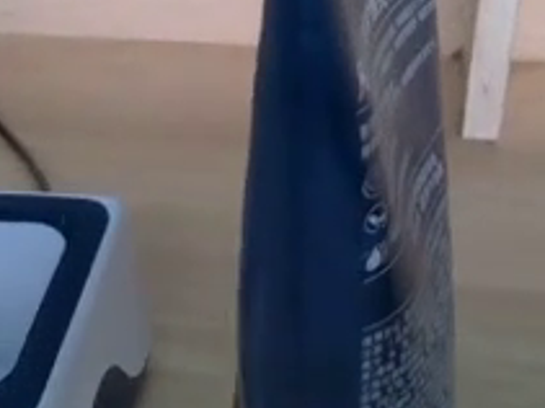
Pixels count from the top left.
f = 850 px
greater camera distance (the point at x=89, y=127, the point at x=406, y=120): The point at x=89, y=127.
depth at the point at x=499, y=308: 34 cm.
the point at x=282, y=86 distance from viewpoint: 12 cm.
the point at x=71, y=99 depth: 50 cm.
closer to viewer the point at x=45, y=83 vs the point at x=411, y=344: The point at x=411, y=344.
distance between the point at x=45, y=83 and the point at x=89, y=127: 7 cm.
